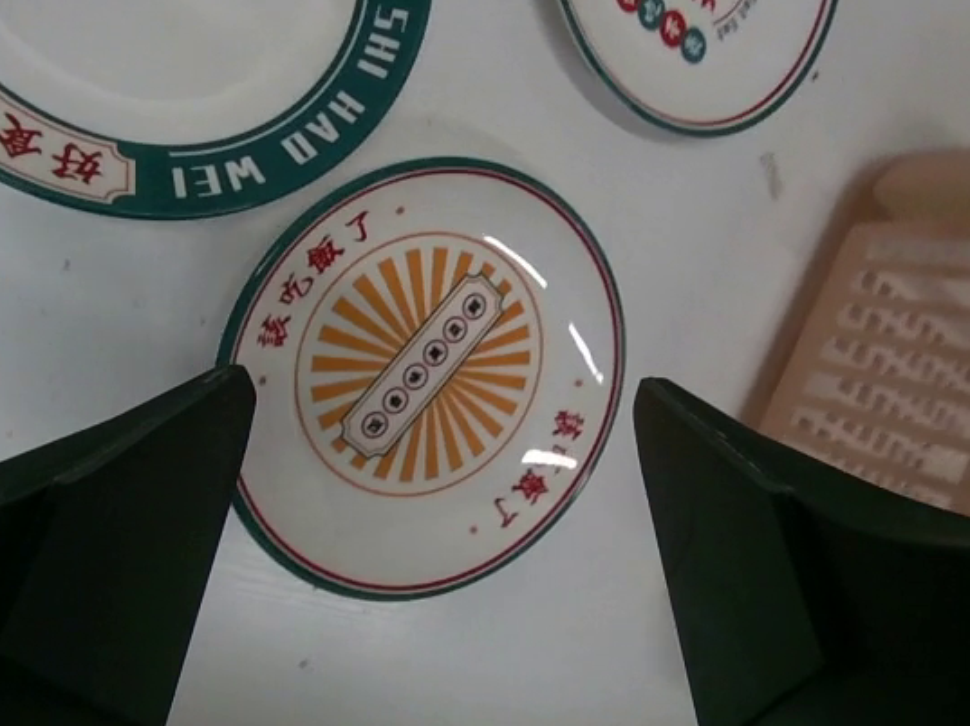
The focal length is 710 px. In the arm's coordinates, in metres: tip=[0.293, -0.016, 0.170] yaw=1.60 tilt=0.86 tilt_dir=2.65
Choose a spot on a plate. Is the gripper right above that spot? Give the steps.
Plate: pixel (425, 331)
Going straight down, the gripper lands at: (269, 297)
Error right in the image ~ 0.072 m
Error up in the image ~ -0.022 m
Image right, in the arm's axes = (cos(yaw), sin(yaw)) = (cos(1.60), sin(1.60)) = (-0.029, 1.000)
Image up, in the arm's axes = (-sin(yaw), cos(yaw)) = (-1.000, -0.029)
Move = error right * image right + error up * image up = 0.072 * (-0.029, 1.000) + (-0.022) * (-1.000, -0.029) = (0.020, 0.073) m
Goal = tip + move = (0.293, -0.016) + (0.020, 0.073) = (0.313, 0.057) m
Distance to move = sqrt(0.020**2 + 0.073**2) = 0.076 m
Lined up (within 0.02 m)? 0.076 >= 0.02, so no
